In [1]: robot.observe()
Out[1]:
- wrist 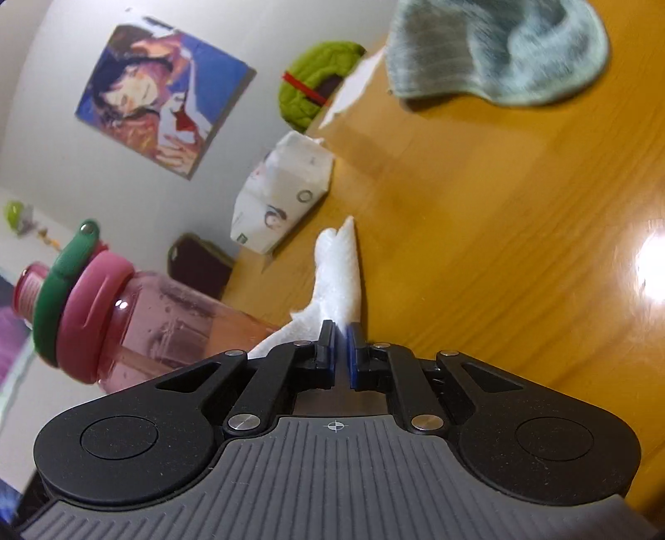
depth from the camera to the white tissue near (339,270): 19.2 cm
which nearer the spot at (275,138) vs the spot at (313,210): the spot at (313,210)
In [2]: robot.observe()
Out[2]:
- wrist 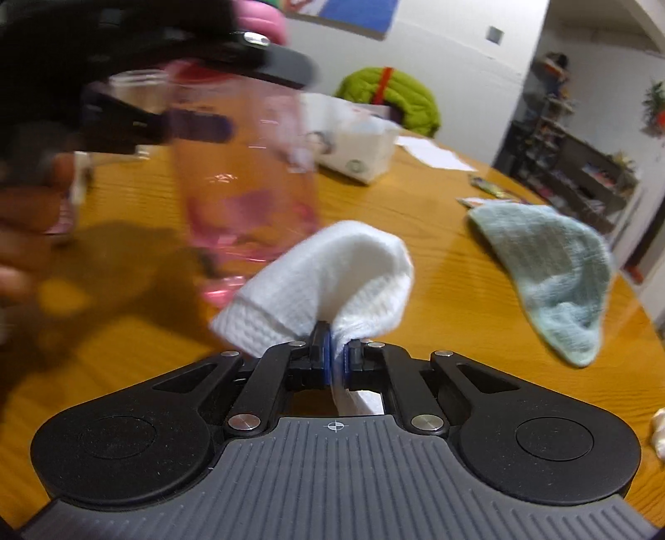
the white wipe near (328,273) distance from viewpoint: 12.6 cm
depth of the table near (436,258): 27.3 cm
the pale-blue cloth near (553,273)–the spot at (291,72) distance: 27.3 cm
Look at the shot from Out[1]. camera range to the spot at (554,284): 9.1 cm
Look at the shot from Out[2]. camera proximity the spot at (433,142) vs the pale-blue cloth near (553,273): the pale-blue cloth near (553,273)
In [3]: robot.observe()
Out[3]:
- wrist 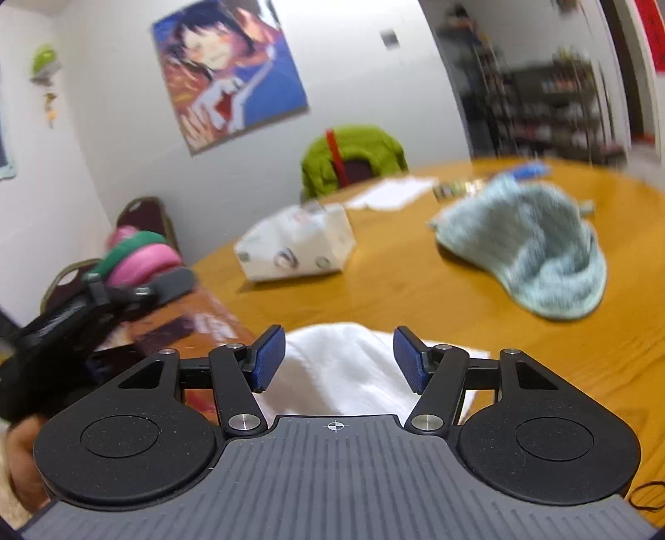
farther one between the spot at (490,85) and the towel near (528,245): the spot at (490,85)
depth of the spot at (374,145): 142.6 cm
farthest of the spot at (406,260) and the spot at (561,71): the spot at (561,71)
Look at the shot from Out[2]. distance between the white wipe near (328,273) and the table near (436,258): 17.4 cm
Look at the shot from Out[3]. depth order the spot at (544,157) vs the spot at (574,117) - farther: the spot at (544,157)
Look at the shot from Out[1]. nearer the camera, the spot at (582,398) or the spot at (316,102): the spot at (582,398)
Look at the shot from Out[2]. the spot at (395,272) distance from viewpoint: 13.1 cm
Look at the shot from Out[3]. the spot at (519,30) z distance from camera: 202.4 cm
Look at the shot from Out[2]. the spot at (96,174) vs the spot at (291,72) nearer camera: the spot at (291,72)
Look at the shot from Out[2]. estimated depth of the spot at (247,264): 14.0 cm
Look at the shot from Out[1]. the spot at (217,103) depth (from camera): 136.3 cm
